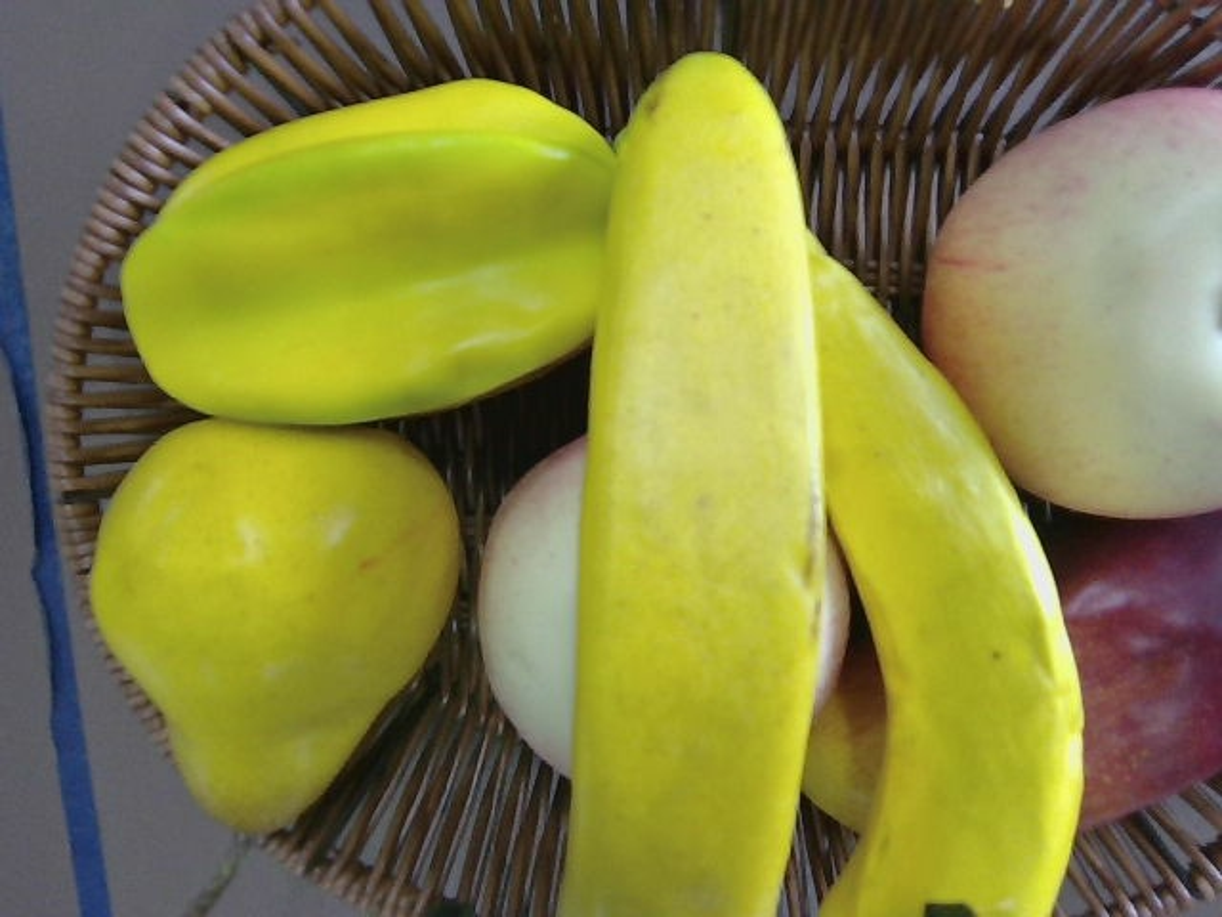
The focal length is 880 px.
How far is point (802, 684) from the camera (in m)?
0.129
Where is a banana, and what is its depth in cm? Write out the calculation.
Position in the image: (701, 511)
Endpoints: (587, 481), (820, 494)
Apparent span = √((820 - 587)² + (494 - 481)²) = 233 px
Physical span ≈ 3.5 cm
Depth = focal length × physical span / apparent span = 880 × 3.5 / 233 = 13.2 cm
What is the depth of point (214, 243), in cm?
16.1
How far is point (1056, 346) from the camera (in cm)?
15.5
